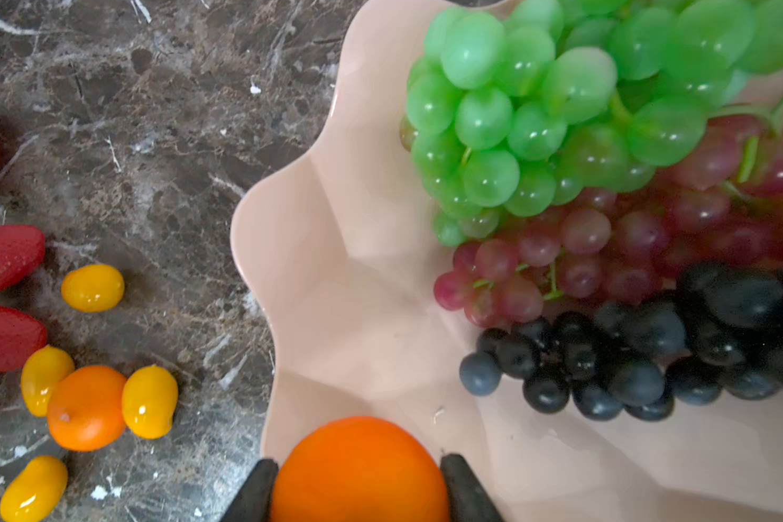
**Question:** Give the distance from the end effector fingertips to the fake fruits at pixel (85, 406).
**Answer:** ~17.9 cm

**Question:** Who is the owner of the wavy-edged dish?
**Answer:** The photo does not show who owns the dish, so I cannot tell.

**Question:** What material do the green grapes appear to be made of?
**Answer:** They appear to be made of shiny, translucent plastic.

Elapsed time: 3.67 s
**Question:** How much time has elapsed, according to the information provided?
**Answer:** 3.67 seconds.

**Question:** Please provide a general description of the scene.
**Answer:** A pale pink dish with a wavy edge rests on a dark, marble-patterned surface and holds bunches of green, red and black grapes. A round orange object is positioned between two dark gripper fingers at the bottom of the view. Several small yellow items, a smaller orange one and two partly visible red ones lie on the surface to the left.

